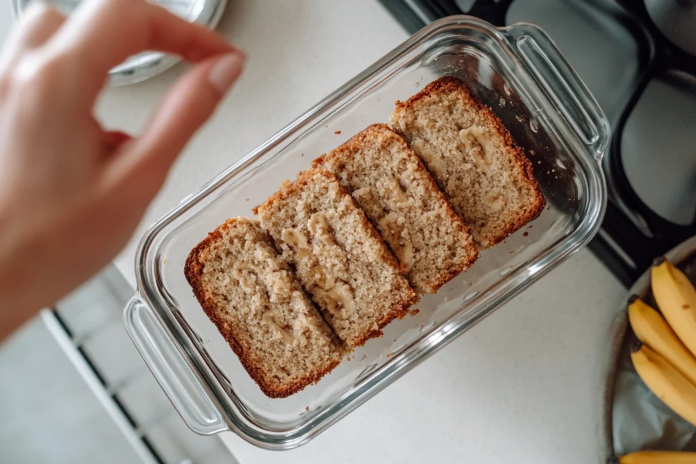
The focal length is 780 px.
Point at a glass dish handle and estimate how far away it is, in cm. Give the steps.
Position in the image: (172, 369)
Edges: (128, 301), (213, 433)
Size in the image = √((213 − 128)² + (433 − 301)²) = 157 px
Real size ≈ 8.2 cm
Depth = focal length × real size / size in the image = 780 × 8.2 / 157 = 40.7 cm
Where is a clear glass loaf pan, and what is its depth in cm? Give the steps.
Position in the image: (440, 315)
Edges: (162, 384), (580, 82)
Size in the image = √((580 − 162)² + (384 − 82)²) = 516 px
Real size ≈ 27.5 cm
Depth = focal length × real size / size in the image = 780 × 27.5 / 516 = 41.6 cm
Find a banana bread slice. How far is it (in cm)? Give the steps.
Position in the image: (261, 308)
Edges: (211, 233), (312, 382)
Size in the image = √((312 − 211)² + (382 − 233)²) = 180 px
Real size ≈ 9.5 cm
Depth = focal length × real size / size in the image = 780 × 9.5 / 180 = 41.2 cm
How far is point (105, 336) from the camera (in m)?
0.530
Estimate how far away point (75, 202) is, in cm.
29.3
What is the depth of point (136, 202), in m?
0.299
